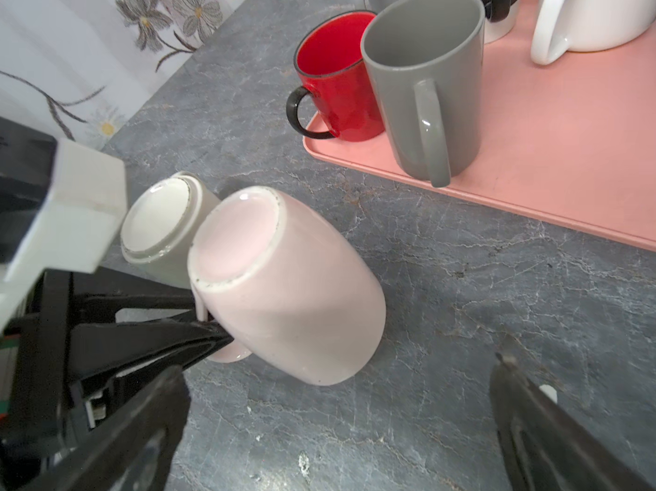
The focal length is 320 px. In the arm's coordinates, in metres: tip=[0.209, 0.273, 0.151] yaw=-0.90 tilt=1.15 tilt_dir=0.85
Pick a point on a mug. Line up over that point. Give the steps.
Mug: at (289, 294)
Going straight down, the gripper lands at: (417, 422)
Error right in the image ≈ -0.026 m
Error up in the image ≈ 0.038 m
Image right, in the arm's axes = (cos(yaw), sin(yaw)) = (cos(-0.90), sin(-0.90)) = (0.622, -0.783)
Image up, in the arm's axes = (-sin(yaw), cos(yaw)) = (0.783, 0.622)
Move = error right * image right + error up * image up = -0.026 * (0.622, -0.783) + 0.038 * (0.783, 0.622) = (0.014, 0.044) m
Target = tip + move = (0.209, 0.273) + (0.014, 0.044) = (0.223, 0.317) m
Distance to move = sqrt(0.014^2 + 0.044^2) = 0.046 m
Lined up to begin with (within 0.02 m)? 0.046 >= 0.02, so no
